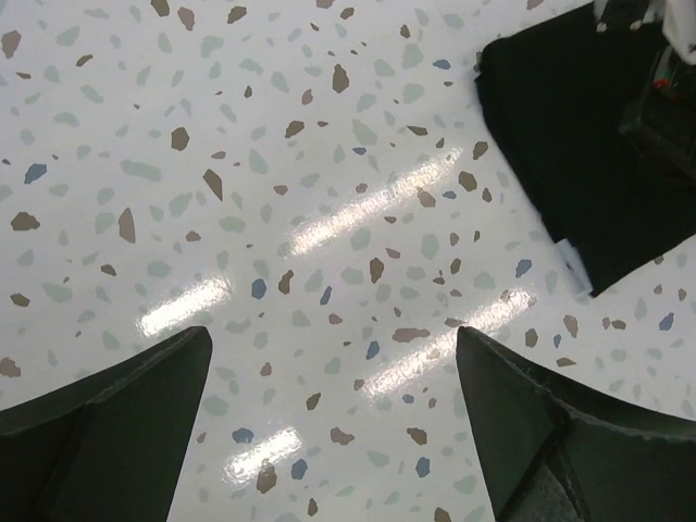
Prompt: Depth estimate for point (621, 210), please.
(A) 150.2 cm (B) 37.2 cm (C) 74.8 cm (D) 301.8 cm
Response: B

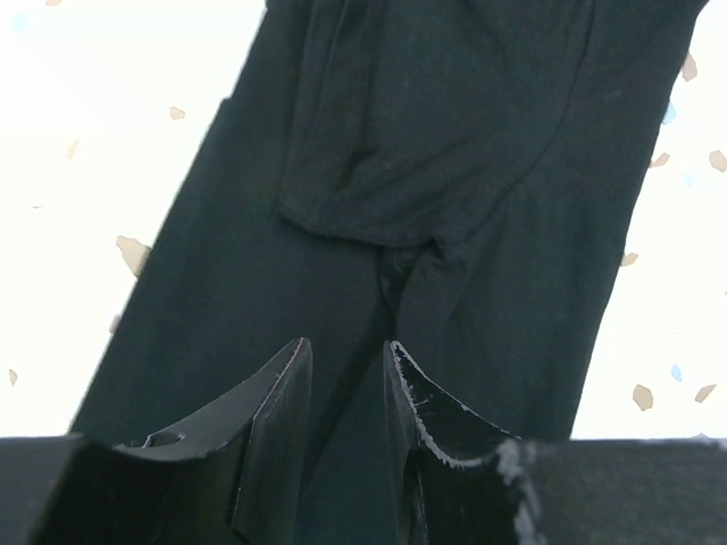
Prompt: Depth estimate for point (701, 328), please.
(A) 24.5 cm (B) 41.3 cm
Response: A

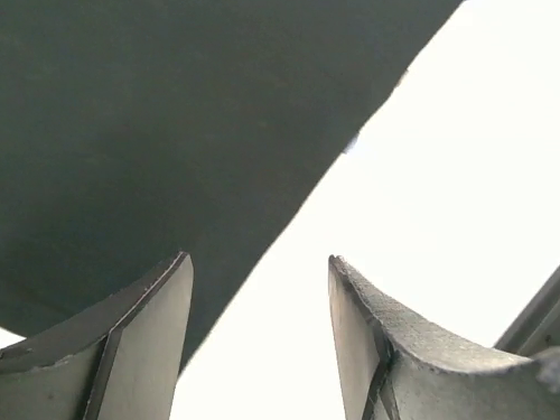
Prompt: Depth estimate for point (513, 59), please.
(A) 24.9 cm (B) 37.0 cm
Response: A

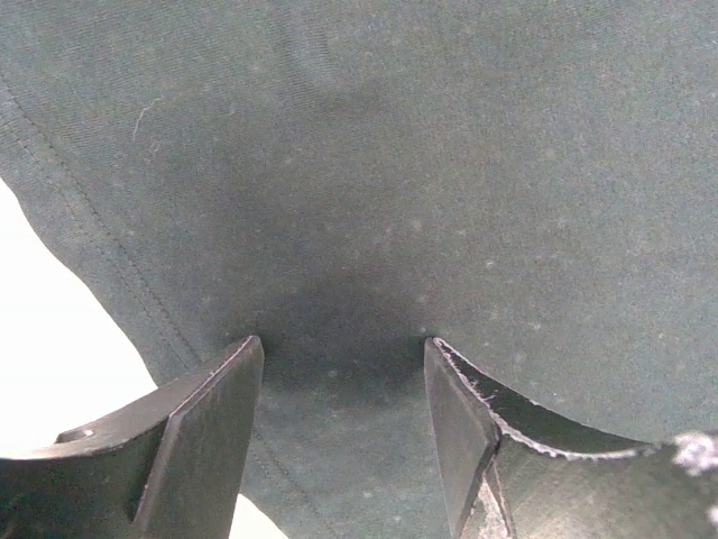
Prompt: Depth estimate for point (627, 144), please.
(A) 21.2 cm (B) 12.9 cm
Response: B

